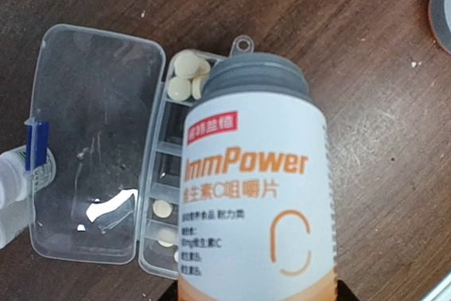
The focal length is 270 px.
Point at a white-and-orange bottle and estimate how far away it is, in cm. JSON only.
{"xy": [258, 248], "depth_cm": 6.1}
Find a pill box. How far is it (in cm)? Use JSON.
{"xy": [109, 112], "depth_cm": 13.7}
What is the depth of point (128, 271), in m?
0.162
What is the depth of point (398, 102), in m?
0.151
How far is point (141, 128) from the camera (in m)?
0.141
